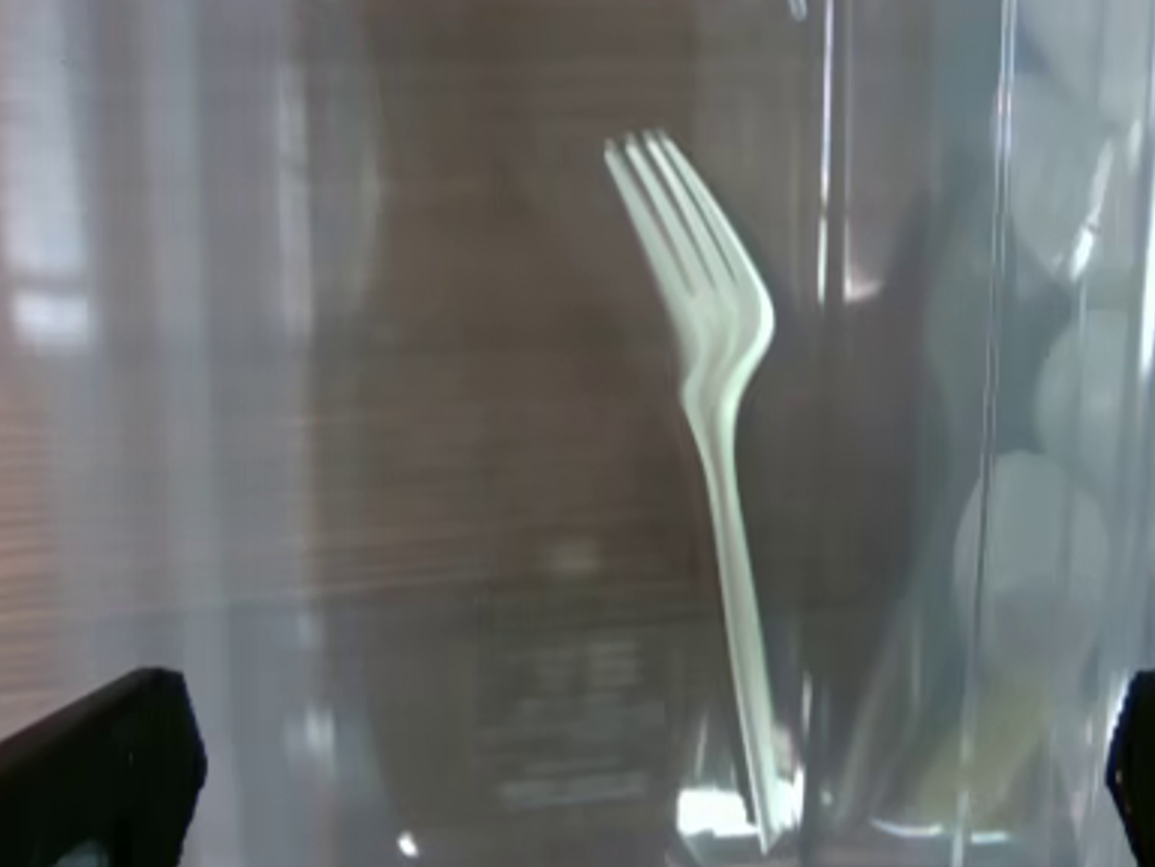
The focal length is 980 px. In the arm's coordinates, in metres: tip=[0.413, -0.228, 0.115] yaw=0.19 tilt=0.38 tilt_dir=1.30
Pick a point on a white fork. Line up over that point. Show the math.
White fork: pixel (708, 278)
Spot straight below the gripper: (564, 460)
Error right in the image ≈ 0.031 m
Error up in the image ≈ 0.040 m
Image right, in the arm's axes = (cos(yaw), sin(yaw)) = (cos(0.19), sin(0.19)) = (0.982, 0.189)
Image up, in the arm's axes = (-sin(yaw), cos(yaw)) = (-0.189, 0.982)
Move = error right × image right + error up × image up = 0.031 × (0.982, 0.189) + 0.040 × (-0.189, 0.982) = (0.023, 0.045) m
Goal = tip + move = (0.413, -0.228) + (0.023, 0.045) = (0.436, -0.183) m
Distance to move = √(0.023² + 0.045²) = 0.051 m
Lined up already (within 0.02 m)? 0.051 ≥ 0.02, so no
